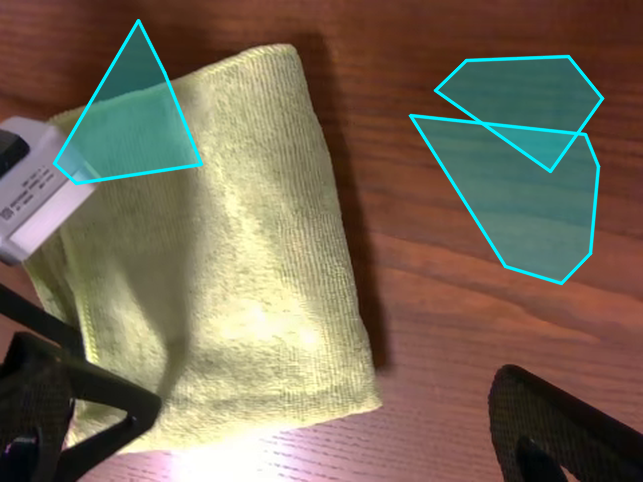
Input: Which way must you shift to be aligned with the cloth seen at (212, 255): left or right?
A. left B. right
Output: A. left
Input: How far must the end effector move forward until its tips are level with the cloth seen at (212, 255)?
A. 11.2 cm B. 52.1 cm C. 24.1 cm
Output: A. 11.2 cm
